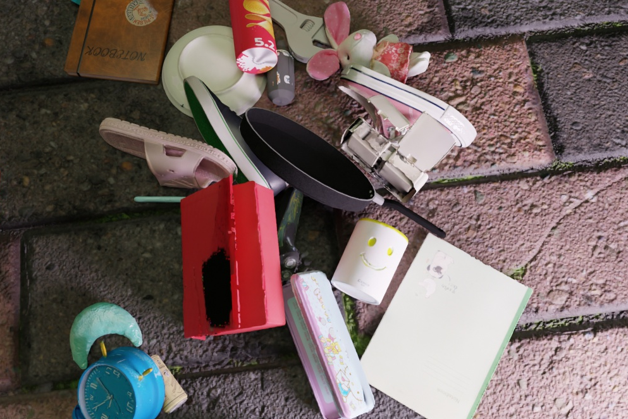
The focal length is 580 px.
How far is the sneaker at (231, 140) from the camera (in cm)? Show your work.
Opposite edges: (188, 77), (274, 195)
Actual size across the view ≈ 23.3 cm
Apparent size = √((274 − 188)² + (195 − 77)²) = 146 px
Depth = focal length × actual size ÷ apparent size = 580 × 23.3 ÷ 146 = 92.6 cm
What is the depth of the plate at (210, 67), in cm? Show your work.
Opposite edges: (161, 79), (266, 79)
Actual size across the view ≈ 17.8 cm
Apparent size = 266 − 161 = 105 px
Depth = focal length × actual size ÷ apparent size = 580 × 17.8 ÷ 105 = 98.3 cm
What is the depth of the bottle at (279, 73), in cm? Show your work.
Opposite edges: (280, 39), (280, 106)
Actual size across the view ≈ 11.1 cm
Apparent size = 106 − 39 = 67 px
Depth = focal length × actual size ÷ apparent size = 580 × 11.1 ÷ 67 = 96.1 cm
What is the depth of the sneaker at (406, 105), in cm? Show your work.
Opposite edges: (341, 72), (476, 135)
Actual size across the view ≈ 23.4 cm
Apparent size = √((476 − 341)² + (135 − 72)²) = 149 px
Depth = focal length × actual size ÷ apparent size = 580 × 23.4 ÷ 149 = 91.1 cm
